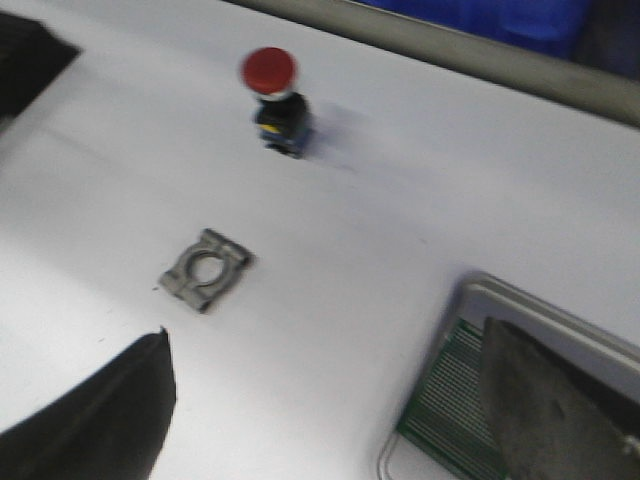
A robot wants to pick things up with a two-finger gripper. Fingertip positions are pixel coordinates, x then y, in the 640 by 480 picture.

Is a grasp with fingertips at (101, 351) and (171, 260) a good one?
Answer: No

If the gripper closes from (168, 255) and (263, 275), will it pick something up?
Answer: Yes

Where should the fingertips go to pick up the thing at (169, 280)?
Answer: [[175, 249], [241, 296]]

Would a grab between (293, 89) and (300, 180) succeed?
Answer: No

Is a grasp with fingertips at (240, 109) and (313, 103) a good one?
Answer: Yes

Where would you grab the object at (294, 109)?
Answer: [[235, 108], [316, 90]]

